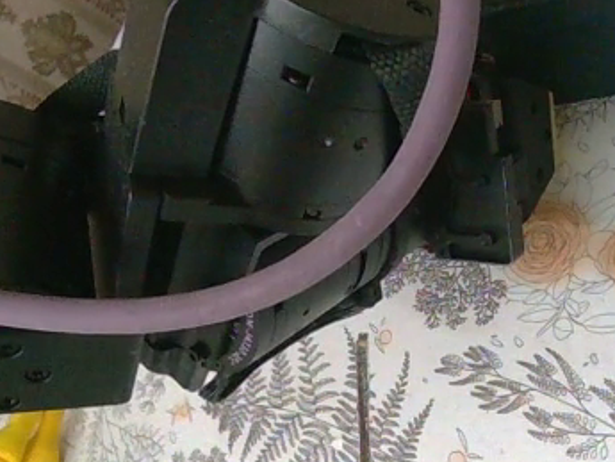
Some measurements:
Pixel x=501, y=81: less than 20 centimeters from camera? No.
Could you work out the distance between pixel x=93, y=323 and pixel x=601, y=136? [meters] 0.250 meters.
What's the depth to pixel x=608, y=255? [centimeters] 28.5 centimeters.
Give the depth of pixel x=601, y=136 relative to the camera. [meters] 0.307 meters.
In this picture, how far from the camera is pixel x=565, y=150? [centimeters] 31.6 centimeters.
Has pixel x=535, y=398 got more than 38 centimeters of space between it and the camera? No.
